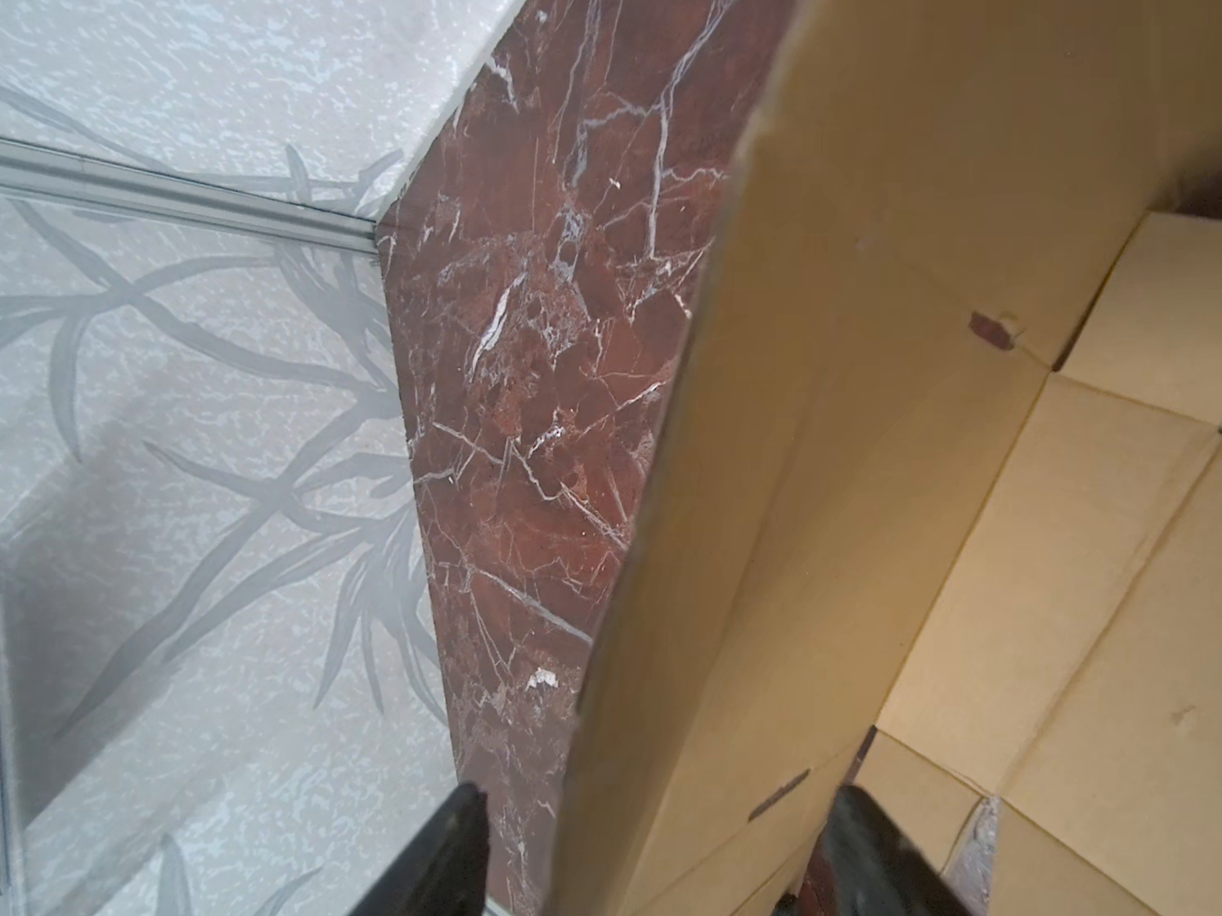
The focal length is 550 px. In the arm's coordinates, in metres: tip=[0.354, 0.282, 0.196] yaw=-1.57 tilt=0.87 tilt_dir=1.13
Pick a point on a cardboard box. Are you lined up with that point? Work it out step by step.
Cardboard box: pixel (1126, 611)
Where the gripper would land if it went straight down: (991, 591)
Offset right in the image ~ 0.040 m
Offset up in the image ~ 0.002 m
Image right, in the arm's axes = (cos(yaw), sin(yaw)) = (cos(-1.57), sin(-1.57)) = (0.001, -1.000)
Image up, in the arm's axes = (-sin(yaw), cos(yaw)) = (1.000, 0.001)
Move = offset right * image right + offset up * image up = 0.040 * (0.001, -1.000) + 0.002 * (1.000, 0.001) = (0.002, -0.040) m
Target = tip + move = (0.354, 0.282) + (0.002, -0.040) = (0.356, 0.242) m
Length of the move = sqrt(0.002**2 + (-0.040)**2) = 0.040 m
Lined up (within 0.02 m)? 0.040 >= 0.02, so no
